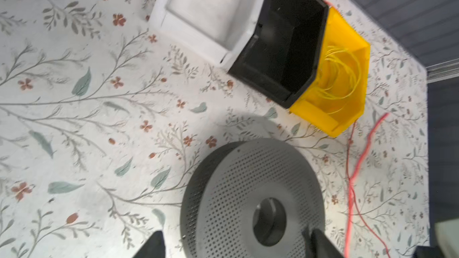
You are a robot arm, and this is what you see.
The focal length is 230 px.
Vertical gripper aim correction toward the white bin at x=208, y=5 (wrist cam): Up
distance from fingertips to the glossy yellow bin at x=313, y=107: 13 inches
required lateral move for the grey spool: Right
gap fingertips the black bin at x=277, y=61: 14 inches
